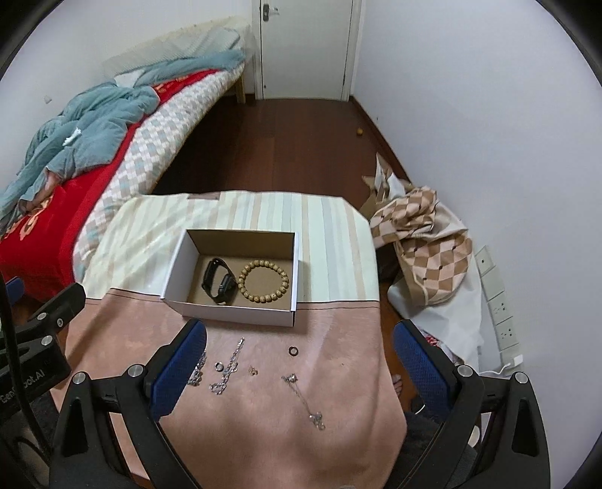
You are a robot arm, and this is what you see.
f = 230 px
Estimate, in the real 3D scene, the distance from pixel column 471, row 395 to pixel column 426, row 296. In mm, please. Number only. 644
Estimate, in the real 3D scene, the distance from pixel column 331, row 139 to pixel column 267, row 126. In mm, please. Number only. 506
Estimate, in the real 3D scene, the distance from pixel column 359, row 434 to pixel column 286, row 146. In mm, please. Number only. 1508
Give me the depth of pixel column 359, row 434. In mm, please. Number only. 243
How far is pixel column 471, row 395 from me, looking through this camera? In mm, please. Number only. 48
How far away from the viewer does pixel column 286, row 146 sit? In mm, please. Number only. 1396
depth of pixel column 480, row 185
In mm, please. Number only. 610
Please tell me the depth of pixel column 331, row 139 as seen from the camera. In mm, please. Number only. 1473
